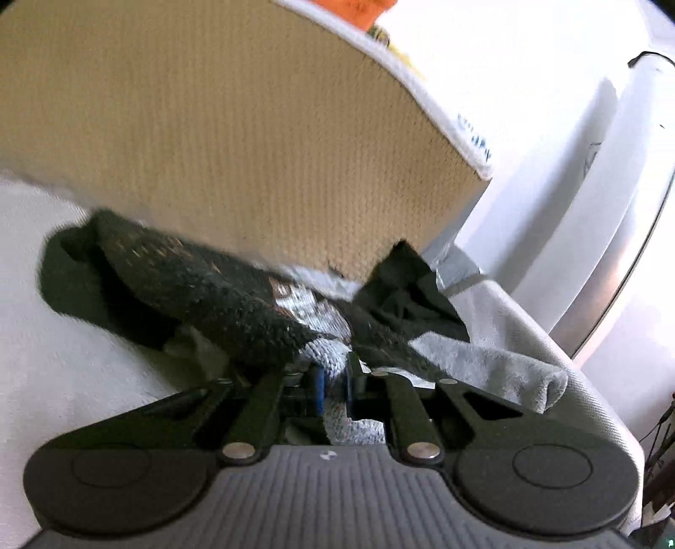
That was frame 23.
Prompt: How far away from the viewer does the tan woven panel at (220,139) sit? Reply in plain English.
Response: Depth: 42 cm.

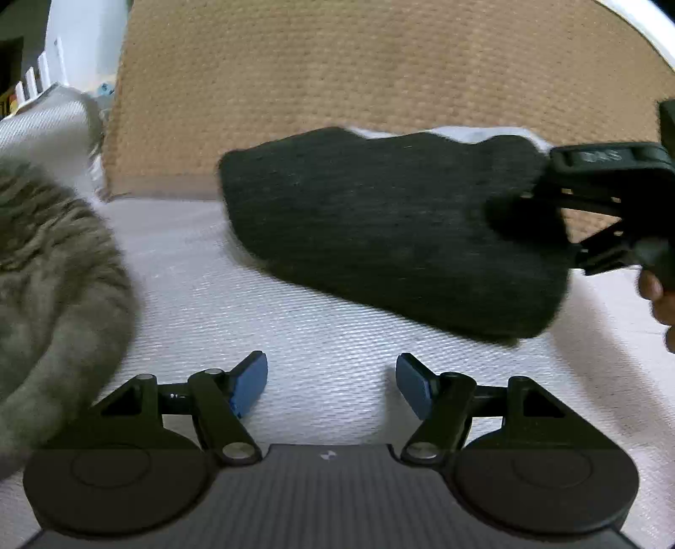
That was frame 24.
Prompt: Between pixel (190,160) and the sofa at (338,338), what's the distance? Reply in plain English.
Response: 32 cm or so.

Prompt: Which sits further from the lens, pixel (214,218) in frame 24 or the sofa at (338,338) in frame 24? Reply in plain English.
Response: I'd go with pixel (214,218) in frame 24.

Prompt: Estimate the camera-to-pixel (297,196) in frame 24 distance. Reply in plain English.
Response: 20 cm.

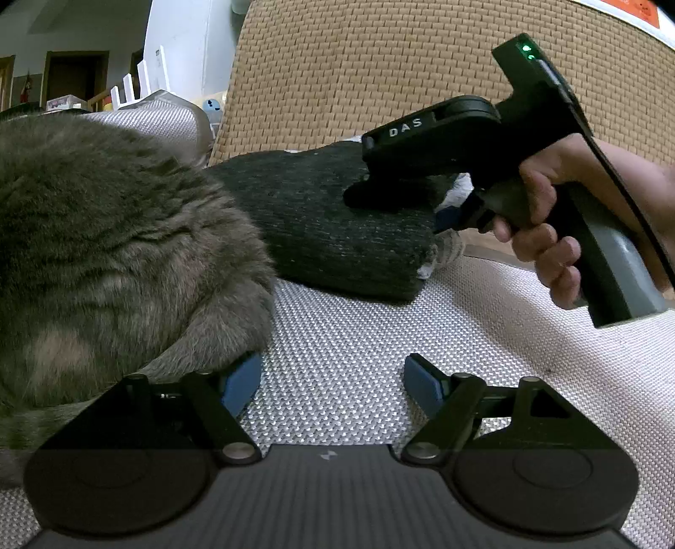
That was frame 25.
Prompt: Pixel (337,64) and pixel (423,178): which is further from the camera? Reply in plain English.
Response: pixel (337,64)

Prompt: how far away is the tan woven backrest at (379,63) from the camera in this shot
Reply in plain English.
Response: Estimated at 33 cm.

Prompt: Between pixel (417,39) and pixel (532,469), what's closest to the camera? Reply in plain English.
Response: Pixel (532,469) sits closer.

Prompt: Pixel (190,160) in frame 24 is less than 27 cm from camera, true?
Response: No.

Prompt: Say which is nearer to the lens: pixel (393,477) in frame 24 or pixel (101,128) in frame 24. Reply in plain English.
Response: Pixel (393,477) in frame 24.

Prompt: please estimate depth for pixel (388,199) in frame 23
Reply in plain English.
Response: The depth is 57 cm.

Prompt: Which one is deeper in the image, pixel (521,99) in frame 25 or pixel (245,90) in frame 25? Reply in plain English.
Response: Pixel (245,90) in frame 25 lies farther out.

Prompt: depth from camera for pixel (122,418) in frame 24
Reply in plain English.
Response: The camera is 6 cm from pixel (122,418) in frame 24.

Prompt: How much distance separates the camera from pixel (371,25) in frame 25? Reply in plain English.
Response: Approximately 32 cm.

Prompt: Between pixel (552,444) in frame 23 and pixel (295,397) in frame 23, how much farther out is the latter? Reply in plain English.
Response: My estimate is 4 cm.

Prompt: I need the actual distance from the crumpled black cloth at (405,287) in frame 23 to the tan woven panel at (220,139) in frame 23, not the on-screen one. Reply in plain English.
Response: Roughly 43 cm.

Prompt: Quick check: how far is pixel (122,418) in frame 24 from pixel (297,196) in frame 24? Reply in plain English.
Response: It's about 17 cm.

